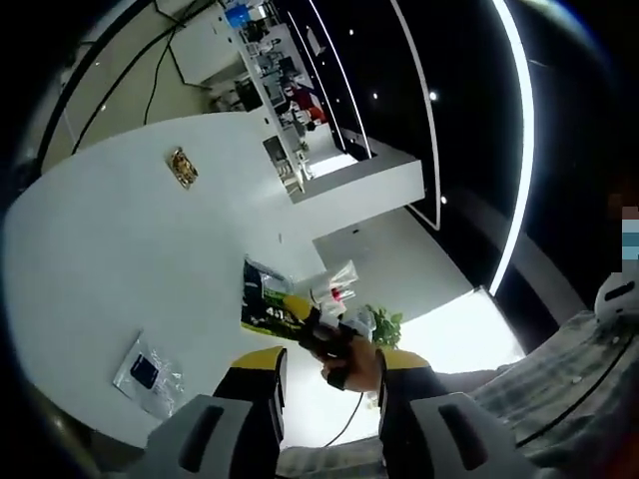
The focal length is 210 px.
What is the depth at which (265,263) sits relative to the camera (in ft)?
1.52

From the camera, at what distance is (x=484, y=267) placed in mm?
2402

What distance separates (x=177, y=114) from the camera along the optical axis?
1196mm

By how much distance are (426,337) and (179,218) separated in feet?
9.25

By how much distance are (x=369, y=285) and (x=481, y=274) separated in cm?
174.5

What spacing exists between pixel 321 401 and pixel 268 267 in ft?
1.15

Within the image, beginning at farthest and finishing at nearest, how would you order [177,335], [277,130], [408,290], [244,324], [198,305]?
1. [408,290]
2. [277,130]
3. [244,324]
4. [198,305]
5. [177,335]

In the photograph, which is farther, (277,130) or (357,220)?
(357,220)

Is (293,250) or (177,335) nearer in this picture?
(177,335)

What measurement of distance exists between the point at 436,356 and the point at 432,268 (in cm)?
135.1

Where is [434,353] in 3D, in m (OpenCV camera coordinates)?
(1.325, 1.270, 2.169)

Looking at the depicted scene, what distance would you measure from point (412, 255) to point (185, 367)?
11.207ft

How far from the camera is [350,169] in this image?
10.110 feet

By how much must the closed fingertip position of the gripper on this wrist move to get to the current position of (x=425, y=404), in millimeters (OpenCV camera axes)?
(35, 1, -73)

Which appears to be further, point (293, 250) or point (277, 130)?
point (277, 130)

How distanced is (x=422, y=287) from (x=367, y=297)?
823mm

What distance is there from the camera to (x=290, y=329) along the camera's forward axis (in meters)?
0.36

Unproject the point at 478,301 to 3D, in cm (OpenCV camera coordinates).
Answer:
(211.6, 70.4, 236.3)

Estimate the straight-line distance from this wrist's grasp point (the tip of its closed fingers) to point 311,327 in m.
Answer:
0.22

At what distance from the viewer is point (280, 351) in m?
0.10

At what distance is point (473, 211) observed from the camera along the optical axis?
227.7cm

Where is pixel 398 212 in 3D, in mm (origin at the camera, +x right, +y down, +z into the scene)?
(1387, -786, 3952)

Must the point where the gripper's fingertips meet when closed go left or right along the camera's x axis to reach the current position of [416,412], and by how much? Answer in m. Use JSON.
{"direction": "right", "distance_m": 0.031}

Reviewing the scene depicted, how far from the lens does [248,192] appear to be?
508mm

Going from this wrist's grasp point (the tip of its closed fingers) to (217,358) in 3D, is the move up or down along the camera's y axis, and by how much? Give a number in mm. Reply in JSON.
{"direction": "down", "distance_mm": 71}

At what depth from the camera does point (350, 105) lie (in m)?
4.05

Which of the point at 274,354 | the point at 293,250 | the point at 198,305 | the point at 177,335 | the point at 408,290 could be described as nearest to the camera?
the point at 274,354
